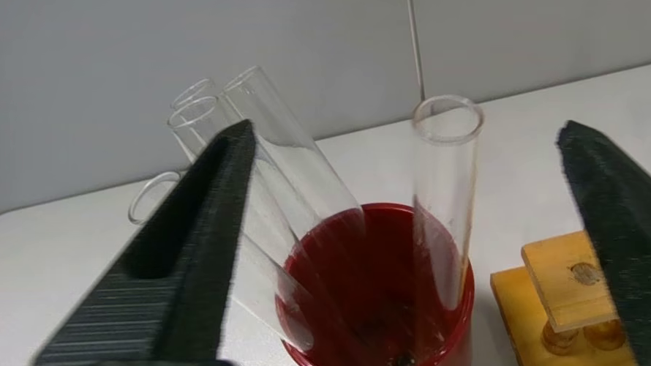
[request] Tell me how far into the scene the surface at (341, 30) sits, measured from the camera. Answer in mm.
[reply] Relative to the camera, the surface at (341, 30) sits at a depth of 314 mm.
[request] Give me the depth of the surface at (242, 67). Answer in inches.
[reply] The surface at (242, 67) appears at a camera distance of 13.1 in.
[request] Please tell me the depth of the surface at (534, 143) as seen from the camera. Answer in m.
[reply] From where the picture was taken, the surface at (534, 143) is about 0.329 m away.
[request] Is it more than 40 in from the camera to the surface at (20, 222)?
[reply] no
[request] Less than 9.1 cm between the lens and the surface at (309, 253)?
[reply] no
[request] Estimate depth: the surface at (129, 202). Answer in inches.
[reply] The z-distance from the camera to the surface at (129, 202) is 15.7 in.
